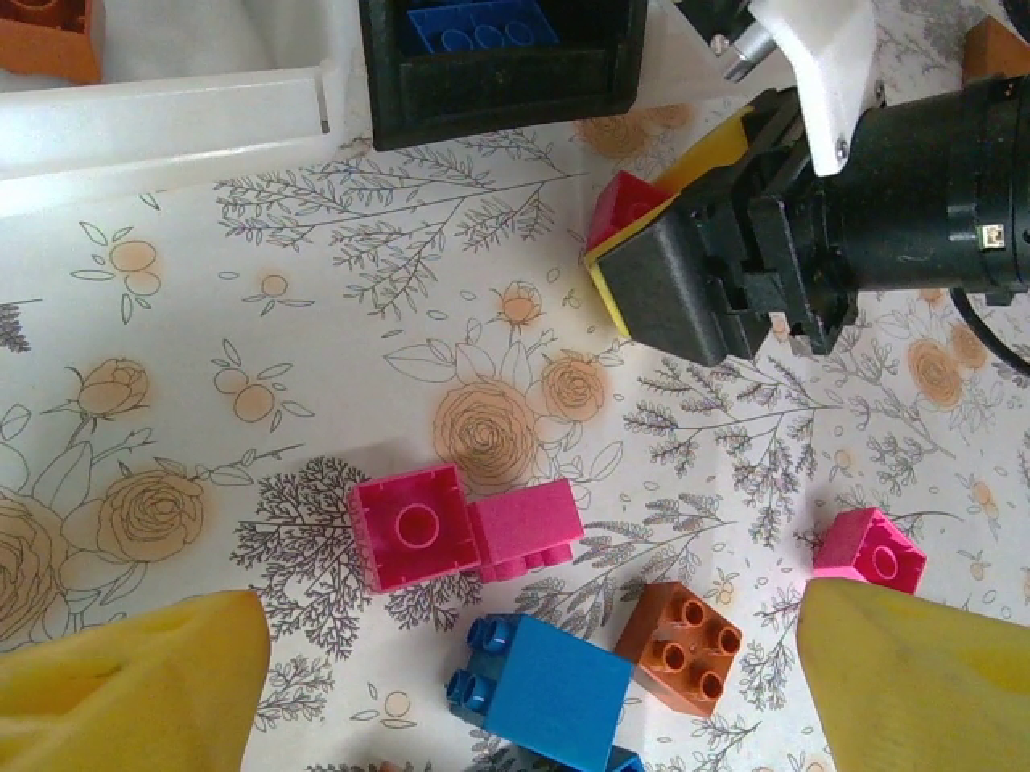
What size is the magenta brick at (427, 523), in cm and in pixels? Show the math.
Real size ≈ 3.3 cm
Edge pixels: (358, 541), (467, 513)
Apparent size = √((467 − 358)² + (541 − 513)²) = 113 px
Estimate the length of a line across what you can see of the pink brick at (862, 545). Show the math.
Real size ≈ 3.9 cm
Edge pixels: (826, 539), (926, 557)
Apparent size = √((926 − 826)² + (557 − 539)²) = 102 px
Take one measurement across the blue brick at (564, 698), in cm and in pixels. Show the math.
Real size ≈ 4.7 cm
Edge pixels: (469, 657), (617, 721)
Apparent size = √((617 − 469)² + (721 − 657)²) = 161 px
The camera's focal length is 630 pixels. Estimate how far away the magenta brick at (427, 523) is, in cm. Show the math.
Depth = focal length × real size / apparent size = 630 × 3.3 / 113 = 18.4 cm
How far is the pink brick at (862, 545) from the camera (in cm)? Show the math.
Depth = focal length × real size / apparent size = 630 × 3.9 / 102 = 24.1 cm
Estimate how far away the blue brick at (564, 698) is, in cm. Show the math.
Depth = focal length × real size / apparent size = 630 × 4.7 / 161 = 18.4 cm
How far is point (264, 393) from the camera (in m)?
0.201
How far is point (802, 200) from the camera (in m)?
0.178
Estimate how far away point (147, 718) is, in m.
0.066
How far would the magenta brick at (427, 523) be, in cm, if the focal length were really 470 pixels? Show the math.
Depth = focal length × real size / apparent size = 470 × 3.3 / 113 = 13.7 cm
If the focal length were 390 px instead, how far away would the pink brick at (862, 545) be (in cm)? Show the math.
Depth = focal length × real size / apparent size = 390 × 3.9 / 102 = 14.9 cm
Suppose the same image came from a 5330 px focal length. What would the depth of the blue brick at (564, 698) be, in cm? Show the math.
Depth = focal length × real size / apparent size = 5330 × 4.7 / 161 = 155.6 cm
